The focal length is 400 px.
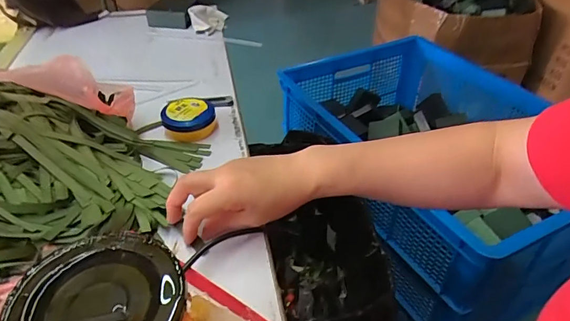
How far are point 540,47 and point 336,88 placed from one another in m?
0.969

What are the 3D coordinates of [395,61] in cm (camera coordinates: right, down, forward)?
(38.9, -35.0, 141.9)

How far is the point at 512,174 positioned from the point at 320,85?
96.2 centimetres

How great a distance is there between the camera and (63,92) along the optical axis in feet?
1.400

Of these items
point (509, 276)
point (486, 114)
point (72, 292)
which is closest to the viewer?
point (72, 292)

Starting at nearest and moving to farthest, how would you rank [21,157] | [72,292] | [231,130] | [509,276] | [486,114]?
1. [72,292]
2. [21,157]
3. [231,130]
4. [509,276]
5. [486,114]

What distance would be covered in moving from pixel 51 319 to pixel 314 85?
1.106 metres

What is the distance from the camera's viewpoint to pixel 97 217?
0.426 meters

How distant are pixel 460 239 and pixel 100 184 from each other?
1.970 ft

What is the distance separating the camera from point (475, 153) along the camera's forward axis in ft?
1.284

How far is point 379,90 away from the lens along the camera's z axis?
4.674 ft

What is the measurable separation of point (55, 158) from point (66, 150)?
0.014 m

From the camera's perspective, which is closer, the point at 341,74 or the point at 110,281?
the point at 110,281

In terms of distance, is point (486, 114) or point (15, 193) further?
point (486, 114)

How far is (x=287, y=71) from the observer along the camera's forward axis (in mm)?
1182

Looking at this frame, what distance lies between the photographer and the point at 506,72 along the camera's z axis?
69.32 inches

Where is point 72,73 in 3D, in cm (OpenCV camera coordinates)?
(-22.8, -9.4, 42.8)

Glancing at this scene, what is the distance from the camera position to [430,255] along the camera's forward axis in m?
0.841

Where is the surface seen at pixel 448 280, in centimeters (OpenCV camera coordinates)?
(31.6, 23.2, 78.9)

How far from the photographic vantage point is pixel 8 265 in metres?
0.365

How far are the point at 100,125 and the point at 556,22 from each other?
6.068 feet

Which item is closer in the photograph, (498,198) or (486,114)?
(498,198)

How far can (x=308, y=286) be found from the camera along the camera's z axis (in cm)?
105.6
